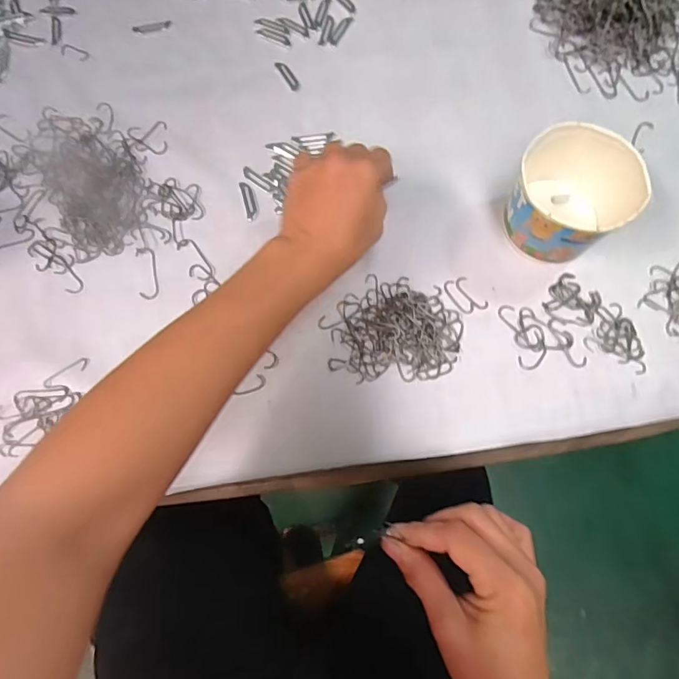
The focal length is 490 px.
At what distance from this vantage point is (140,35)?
49.5 centimetres

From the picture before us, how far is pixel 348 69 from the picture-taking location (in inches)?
19.01

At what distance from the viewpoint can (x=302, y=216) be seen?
326 mm

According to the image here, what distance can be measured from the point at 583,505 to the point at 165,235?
1.023 metres

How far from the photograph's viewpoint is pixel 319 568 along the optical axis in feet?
1.667

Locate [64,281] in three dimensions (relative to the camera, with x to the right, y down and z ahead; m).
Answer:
(-0.241, -0.051, 0.426)

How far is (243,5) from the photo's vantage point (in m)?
0.504

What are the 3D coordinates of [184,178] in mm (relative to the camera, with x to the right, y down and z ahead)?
(-144, -150, 452)

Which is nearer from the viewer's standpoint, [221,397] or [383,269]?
[221,397]

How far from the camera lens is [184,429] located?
0.269 meters

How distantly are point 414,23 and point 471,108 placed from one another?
0.110 m

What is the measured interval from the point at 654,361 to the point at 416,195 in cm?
24.3

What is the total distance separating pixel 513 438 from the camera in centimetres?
38.1

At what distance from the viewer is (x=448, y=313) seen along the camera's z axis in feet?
1.348

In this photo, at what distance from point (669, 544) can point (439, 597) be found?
1.025 meters

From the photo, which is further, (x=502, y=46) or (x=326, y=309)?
(x=502, y=46)

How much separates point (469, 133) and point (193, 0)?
1.052 ft

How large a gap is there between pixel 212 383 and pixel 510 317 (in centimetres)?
25.6

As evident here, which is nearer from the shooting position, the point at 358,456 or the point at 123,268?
the point at 358,456

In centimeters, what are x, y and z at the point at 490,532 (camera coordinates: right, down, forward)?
(8.9, 11.3, 28.6)

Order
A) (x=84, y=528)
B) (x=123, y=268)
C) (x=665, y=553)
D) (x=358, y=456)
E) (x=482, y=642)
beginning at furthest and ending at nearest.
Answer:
(x=665, y=553)
(x=123, y=268)
(x=358, y=456)
(x=482, y=642)
(x=84, y=528)

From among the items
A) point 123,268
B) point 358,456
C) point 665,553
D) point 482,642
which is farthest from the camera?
point 665,553

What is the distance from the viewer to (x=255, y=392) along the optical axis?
15.53 inches
